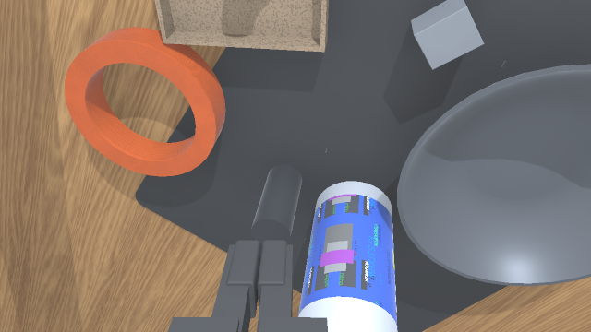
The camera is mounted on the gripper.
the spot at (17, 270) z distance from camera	47.3 centimetres
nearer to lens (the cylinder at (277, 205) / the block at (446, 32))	The block
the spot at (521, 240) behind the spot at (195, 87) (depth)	4.6 centimetres
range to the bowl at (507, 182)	30.6 centimetres
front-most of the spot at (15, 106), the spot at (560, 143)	The spot at (560, 143)
